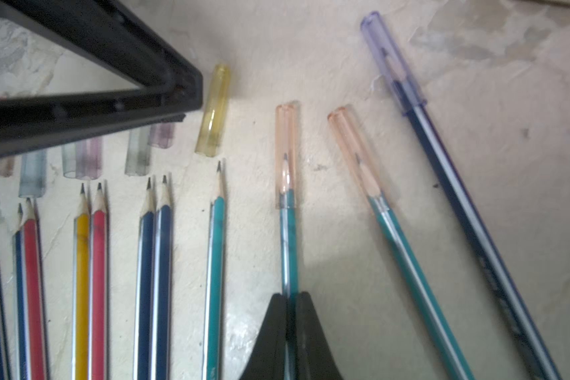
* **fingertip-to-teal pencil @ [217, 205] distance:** 5.7 cm
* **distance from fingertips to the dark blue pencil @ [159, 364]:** 7.4 cm
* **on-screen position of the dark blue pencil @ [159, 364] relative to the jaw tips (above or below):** below
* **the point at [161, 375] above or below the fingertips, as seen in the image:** below
